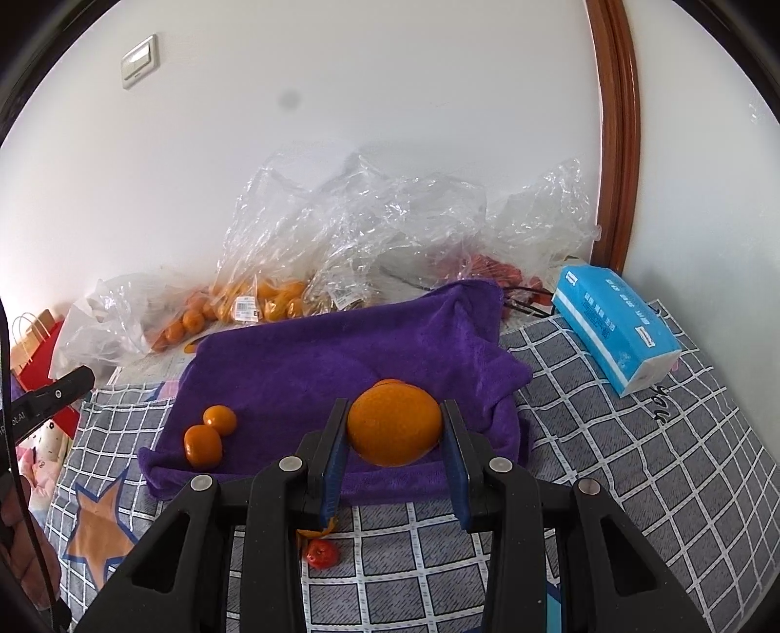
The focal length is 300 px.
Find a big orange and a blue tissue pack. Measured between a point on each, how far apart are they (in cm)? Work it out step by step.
Big orange: at (394, 420), depth ~ 9.7 cm
Blue tissue pack: at (629, 341), depth ~ 21.4 cm
Offset across the image ~ 21.7 cm
Depth offset = 21.4 - 9.7 = 11.7 cm
Total distance = sqrt(offset across the image**2 + depth offset**2) = sqrt(21.7**2 + 11.7**2) = 24.7 cm
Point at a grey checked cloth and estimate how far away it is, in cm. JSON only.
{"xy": [388, 570], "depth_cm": 16.0}
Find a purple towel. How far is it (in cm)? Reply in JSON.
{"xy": [282, 374], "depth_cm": 32.3}
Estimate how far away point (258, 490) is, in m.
0.06
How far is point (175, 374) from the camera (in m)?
0.35
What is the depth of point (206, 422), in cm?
24.5
